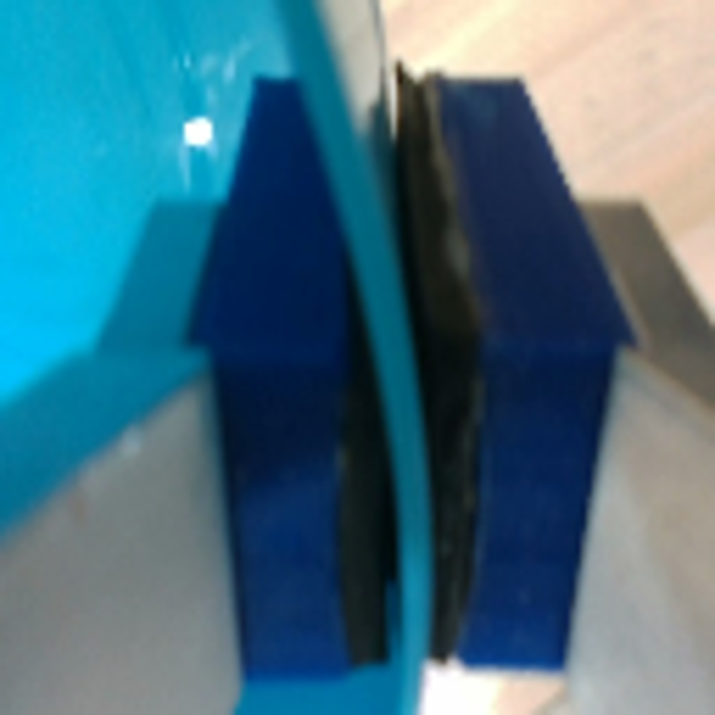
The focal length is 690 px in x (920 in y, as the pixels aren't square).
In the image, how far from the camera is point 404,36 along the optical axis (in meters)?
0.20

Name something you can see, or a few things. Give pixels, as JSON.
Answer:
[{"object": "blue bowl", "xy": [114, 226]}]

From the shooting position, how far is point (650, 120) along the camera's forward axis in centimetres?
23.4

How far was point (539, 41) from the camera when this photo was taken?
0.21 meters

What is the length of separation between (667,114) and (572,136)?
0.03 meters

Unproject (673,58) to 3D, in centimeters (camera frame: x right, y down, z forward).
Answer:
(10.2, -7.3, 22.6)

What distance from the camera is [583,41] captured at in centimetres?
21.7

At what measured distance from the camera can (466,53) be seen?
0.21 m

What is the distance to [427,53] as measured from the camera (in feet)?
0.68

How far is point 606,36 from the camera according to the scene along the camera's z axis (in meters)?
0.22

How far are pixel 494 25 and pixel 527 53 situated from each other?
14mm

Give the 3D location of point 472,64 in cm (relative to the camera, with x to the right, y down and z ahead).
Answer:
(3.5, -6.7, 21.3)

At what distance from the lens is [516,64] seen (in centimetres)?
21.5
